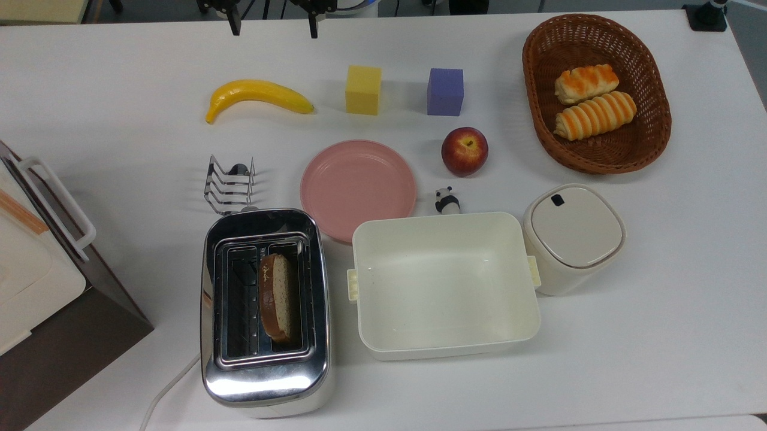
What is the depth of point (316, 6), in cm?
59.5
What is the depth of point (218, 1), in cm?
59.3
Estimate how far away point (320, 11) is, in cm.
60.4
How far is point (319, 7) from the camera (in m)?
0.598
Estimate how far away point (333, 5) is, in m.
0.589
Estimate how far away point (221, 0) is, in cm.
59.3
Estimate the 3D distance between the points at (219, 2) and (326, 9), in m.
0.120
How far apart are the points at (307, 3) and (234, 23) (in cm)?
9.5
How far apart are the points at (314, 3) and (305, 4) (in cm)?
1.2
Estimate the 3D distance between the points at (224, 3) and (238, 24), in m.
0.046
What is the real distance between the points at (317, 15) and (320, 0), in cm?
1.9
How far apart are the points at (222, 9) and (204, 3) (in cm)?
2.0
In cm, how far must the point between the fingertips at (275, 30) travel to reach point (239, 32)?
4.3
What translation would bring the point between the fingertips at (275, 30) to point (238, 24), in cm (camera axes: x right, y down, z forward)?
-4.2, -0.4, -0.8
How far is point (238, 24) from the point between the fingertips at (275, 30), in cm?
4.4
